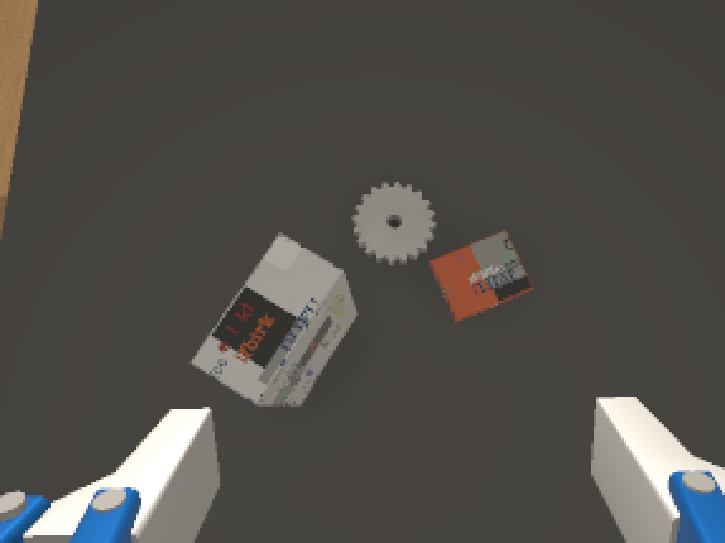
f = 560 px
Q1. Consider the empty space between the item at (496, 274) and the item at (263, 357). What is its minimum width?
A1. ~2.3 inches

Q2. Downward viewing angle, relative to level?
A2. ~77°

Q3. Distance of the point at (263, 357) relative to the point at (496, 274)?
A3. ~7.2 inches

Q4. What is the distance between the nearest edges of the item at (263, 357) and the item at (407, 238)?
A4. ~1.5 inches

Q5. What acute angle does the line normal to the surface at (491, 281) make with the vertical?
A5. ~0°

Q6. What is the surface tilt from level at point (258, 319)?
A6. ~0°

